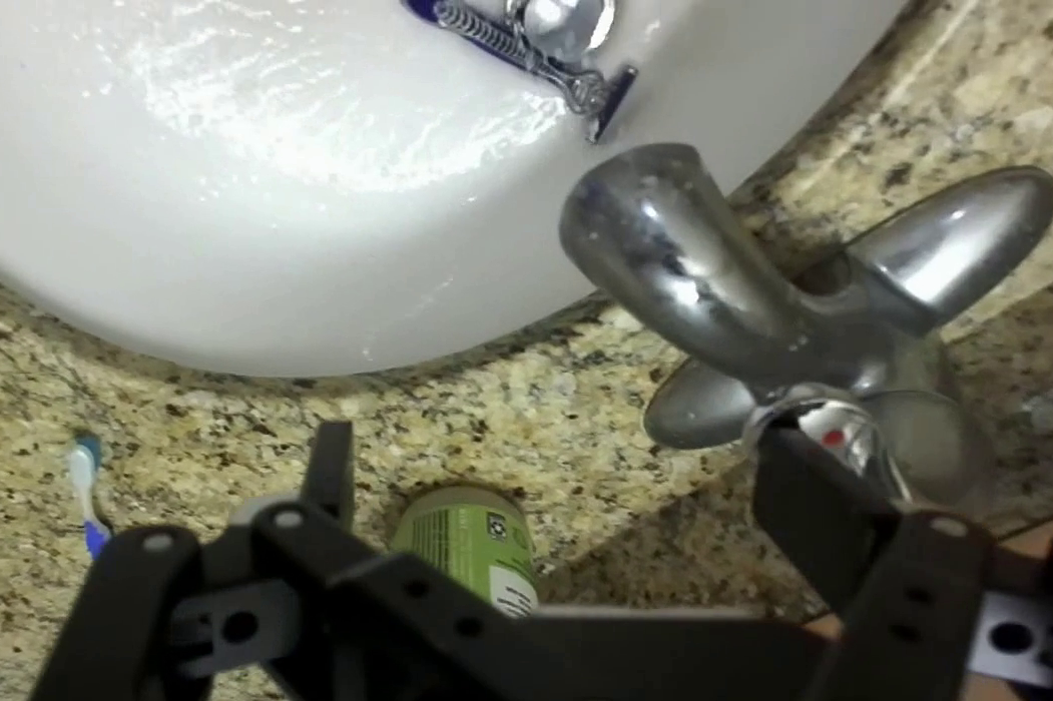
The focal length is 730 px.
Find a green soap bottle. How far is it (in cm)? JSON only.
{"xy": [471, 545], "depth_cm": 32.5}
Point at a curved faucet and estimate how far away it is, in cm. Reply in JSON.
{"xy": [721, 291], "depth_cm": 18.6}
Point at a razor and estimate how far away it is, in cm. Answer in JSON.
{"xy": [491, 39], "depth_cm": 34.8}
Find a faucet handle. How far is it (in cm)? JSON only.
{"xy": [861, 442], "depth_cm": 20.8}
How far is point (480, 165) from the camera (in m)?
0.39
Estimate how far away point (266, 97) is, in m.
0.36
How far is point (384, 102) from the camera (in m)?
0.37
